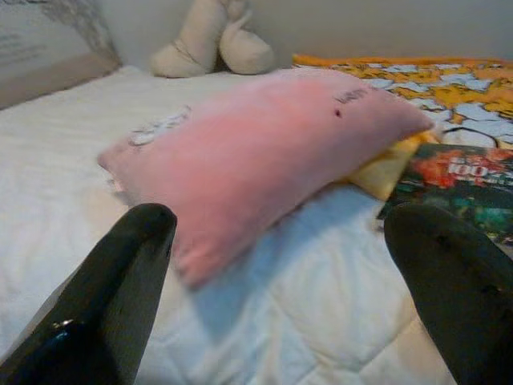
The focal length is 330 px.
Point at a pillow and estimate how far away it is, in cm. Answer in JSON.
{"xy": [256, 153], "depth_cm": 31.4}
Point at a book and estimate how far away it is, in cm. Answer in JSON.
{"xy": [465, 180], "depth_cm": 40.9}
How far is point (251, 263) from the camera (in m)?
0.350
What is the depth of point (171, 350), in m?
0.299
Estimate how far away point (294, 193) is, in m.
0.337
